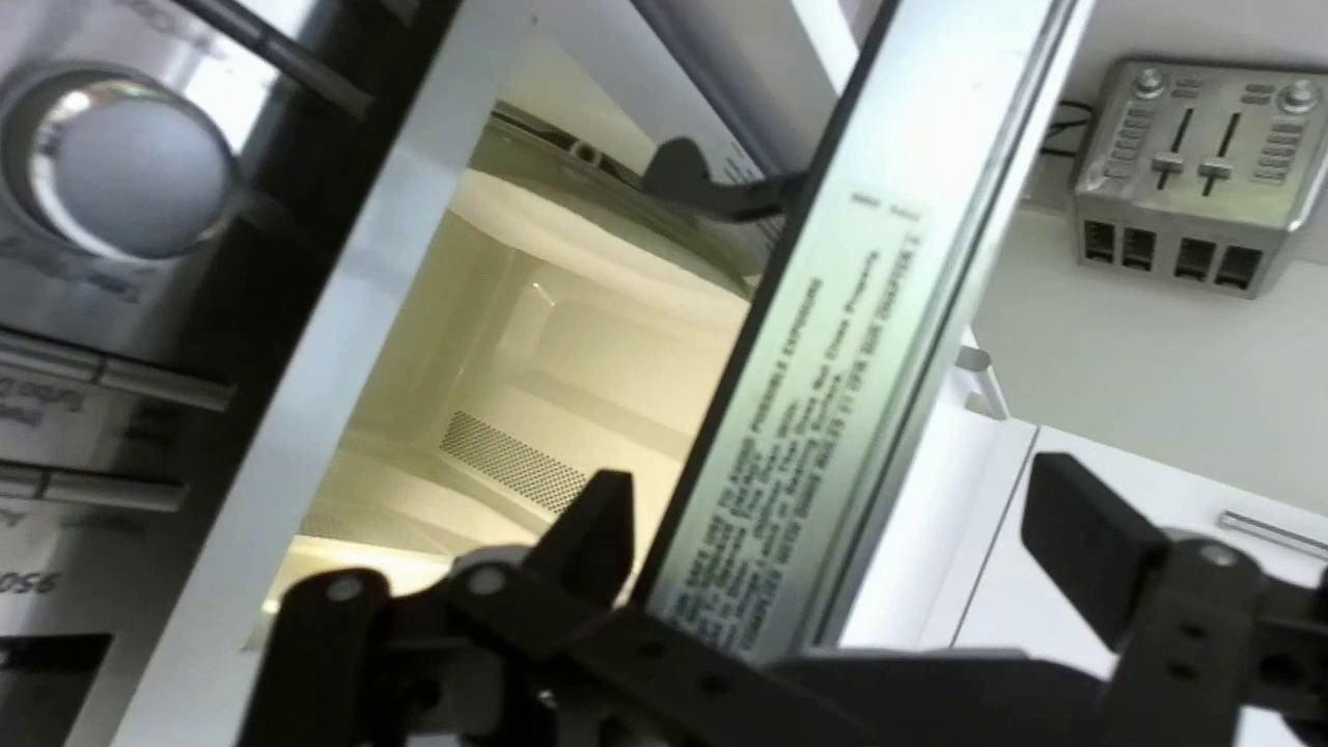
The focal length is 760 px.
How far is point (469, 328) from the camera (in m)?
0.59
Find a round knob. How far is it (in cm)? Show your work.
Pixel: (121, 172)
Endpoints: (92, 253), (140, 78)
Span in pixels = √((140 - 92)² + (253 - 78)²) = 181 px
Real span ≈ 2.7 cm
Distance = focal length × real span / span in pixels = 760 × 2.7 / 181 = 11.3 cm
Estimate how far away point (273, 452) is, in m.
0.16
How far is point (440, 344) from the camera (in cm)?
59.3
